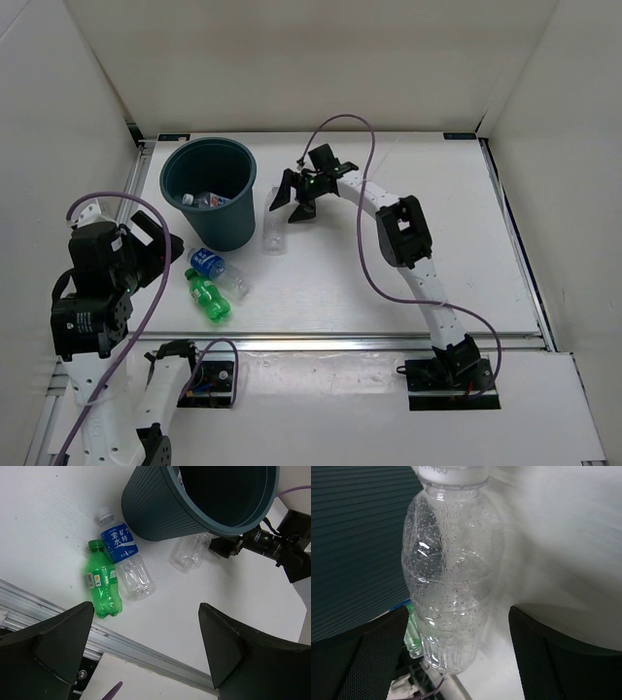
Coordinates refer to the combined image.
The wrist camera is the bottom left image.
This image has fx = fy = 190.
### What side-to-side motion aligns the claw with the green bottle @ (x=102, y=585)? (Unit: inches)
3.7 in left

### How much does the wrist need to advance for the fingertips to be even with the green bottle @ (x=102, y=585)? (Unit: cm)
15.5 cm

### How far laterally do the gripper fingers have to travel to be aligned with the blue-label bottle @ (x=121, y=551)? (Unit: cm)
5.8 cm left

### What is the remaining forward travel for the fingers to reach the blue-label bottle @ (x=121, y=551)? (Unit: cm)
21.7 cm

